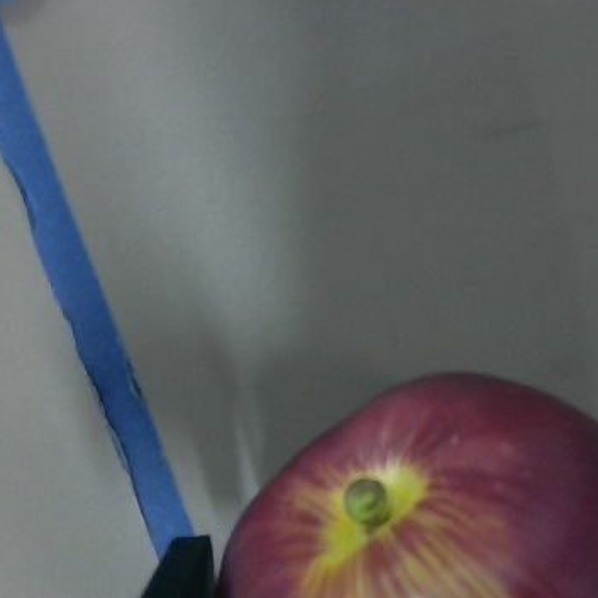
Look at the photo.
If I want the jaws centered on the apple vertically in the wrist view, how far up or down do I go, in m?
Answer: up by 0.025
